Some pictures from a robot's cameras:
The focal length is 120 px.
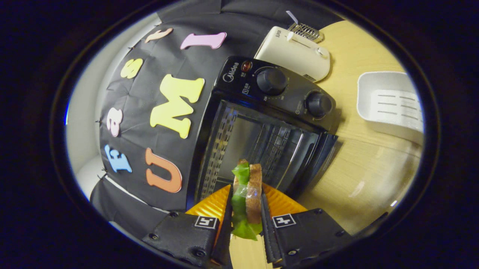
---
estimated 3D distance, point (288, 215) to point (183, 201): 0.873 meters
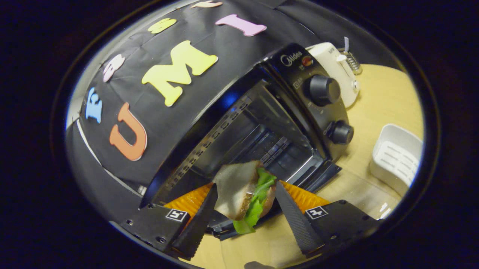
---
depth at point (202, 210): 0.079 meters
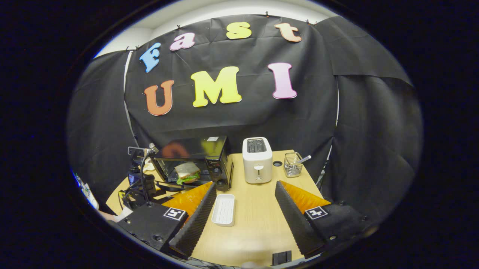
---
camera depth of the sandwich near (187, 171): 0.509 meters
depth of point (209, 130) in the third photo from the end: 0.116 meters
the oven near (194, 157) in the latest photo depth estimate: 0.414 meters
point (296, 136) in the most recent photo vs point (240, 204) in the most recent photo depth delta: 0.422 meters
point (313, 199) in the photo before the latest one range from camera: 0.082 meters
